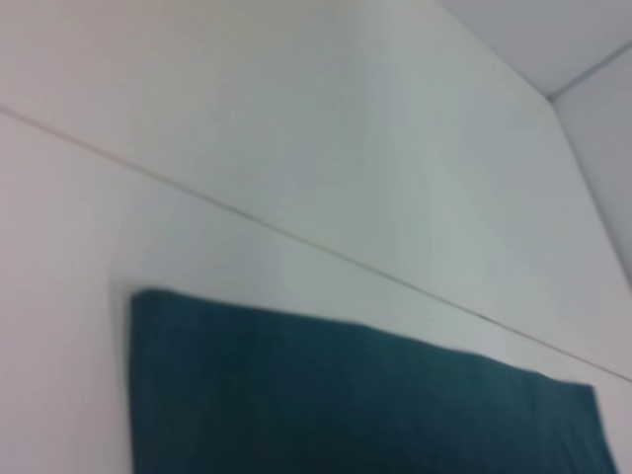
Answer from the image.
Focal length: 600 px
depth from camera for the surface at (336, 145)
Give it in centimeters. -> It's 54.1 centimeters away.
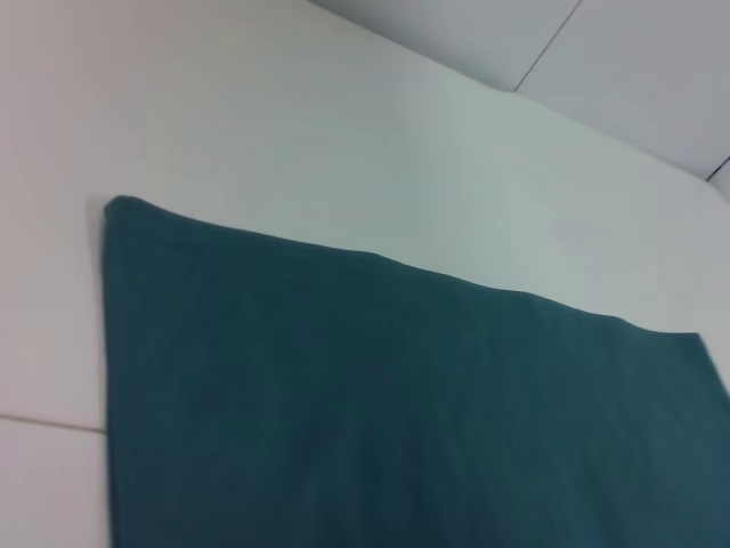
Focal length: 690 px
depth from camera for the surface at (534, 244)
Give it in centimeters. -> It's 62.3 centimeters away.
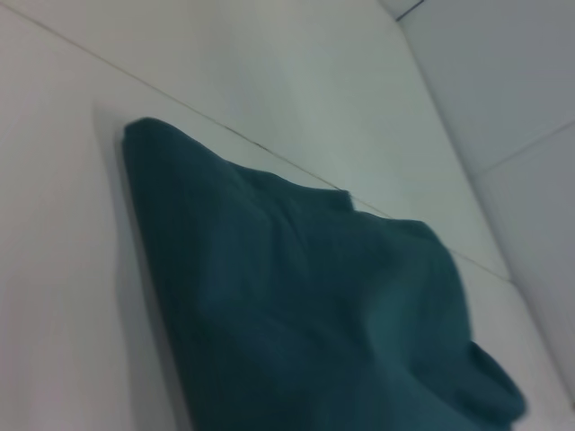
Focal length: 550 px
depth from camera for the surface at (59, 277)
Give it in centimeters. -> It's 23.4 centimeters away.
